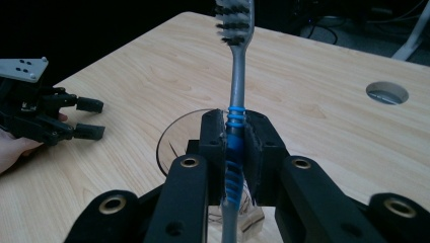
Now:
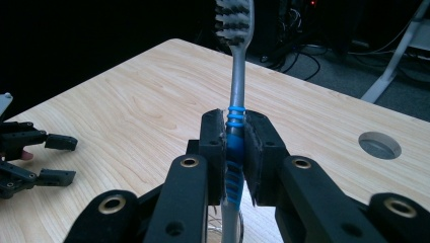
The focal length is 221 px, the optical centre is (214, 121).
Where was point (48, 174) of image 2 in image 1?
[82, 127]
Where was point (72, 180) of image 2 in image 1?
[102, 135]
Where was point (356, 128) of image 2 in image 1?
[364, 79]
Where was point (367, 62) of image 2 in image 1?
[389, 30]
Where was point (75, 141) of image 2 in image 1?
[101, 103]
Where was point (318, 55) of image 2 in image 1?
[336, 26]
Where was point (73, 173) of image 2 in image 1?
[103, 128]
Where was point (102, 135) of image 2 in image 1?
[125, 99]
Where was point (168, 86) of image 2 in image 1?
[182, 54]
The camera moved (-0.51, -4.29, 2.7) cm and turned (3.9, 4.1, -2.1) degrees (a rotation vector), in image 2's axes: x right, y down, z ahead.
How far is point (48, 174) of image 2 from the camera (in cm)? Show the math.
In image 1: (82, 127)
Lens distortion: small
With the camera's turn undone = (82, 127) rotated by (-3.9, -4.1, 2.1) degrees = (59, 137)
Shift in y = 137 − 174 = -37 px
Pixels from centre = 137 − 121 = 16 px
Depth = (focal length × move down − pixels from centre × move ahead) / shift = (221 × (-4.29) − 16 × 2.7) / (-37) = (-948.09 − 43.2) / (-37) = -991.29 / (-37) = 26.8 cm
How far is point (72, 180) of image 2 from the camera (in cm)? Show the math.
In image 1: (102, 135)
Lens distortion: small
With the camera's turn undone = (102, 135) rotated by (-3.9, -4.1, 2.1) degrees = (80, 146)
Shift in y = 146 − 180 = -34 px
Pixels from centre = 146 − 121 = 25 px
Depth = (focal length × move down − pixels from centre × move ahead) / shift = (221 × (-4.29) − 25 × 2.7) / (-34) = (-948.09 − 67.5) / (-34) = -1015.59 / (-34) = 29.9 cm
